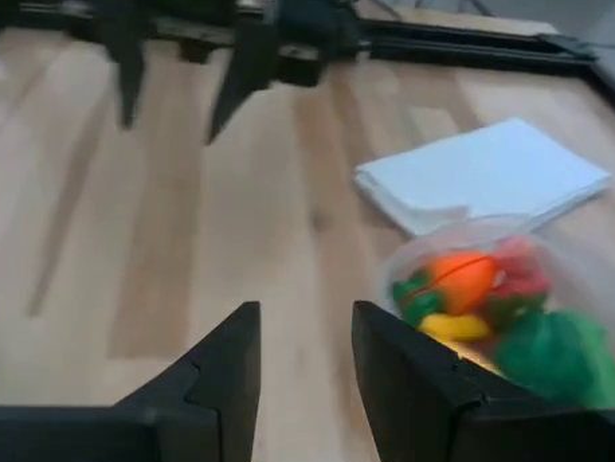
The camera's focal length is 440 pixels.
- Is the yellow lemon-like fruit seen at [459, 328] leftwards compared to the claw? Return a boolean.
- false
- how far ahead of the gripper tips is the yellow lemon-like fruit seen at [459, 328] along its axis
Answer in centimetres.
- approx. 12.6 centimetres
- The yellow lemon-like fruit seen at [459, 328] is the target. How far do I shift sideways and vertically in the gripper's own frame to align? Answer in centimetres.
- 10.3 centimetres right; 7.9 centimetres down
